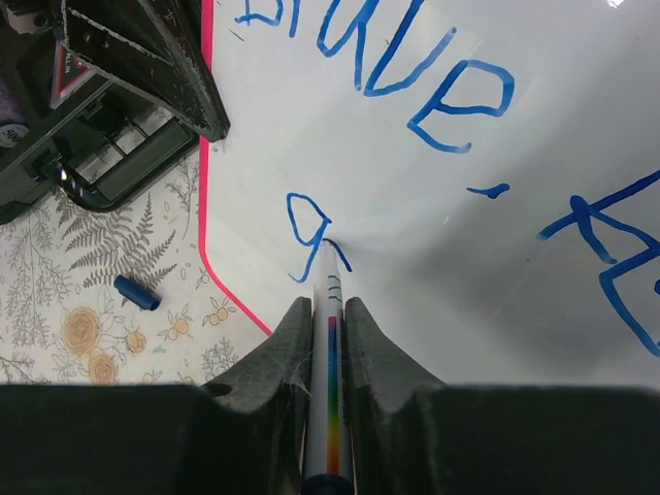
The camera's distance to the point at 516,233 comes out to 135 mm.
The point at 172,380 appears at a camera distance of 344 mm.
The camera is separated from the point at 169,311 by 354 mm.
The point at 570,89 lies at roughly 106 mm from the camera.
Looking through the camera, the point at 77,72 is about 352 mm away.
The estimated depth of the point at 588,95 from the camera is 104 mm.
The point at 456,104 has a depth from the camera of 127 mm.
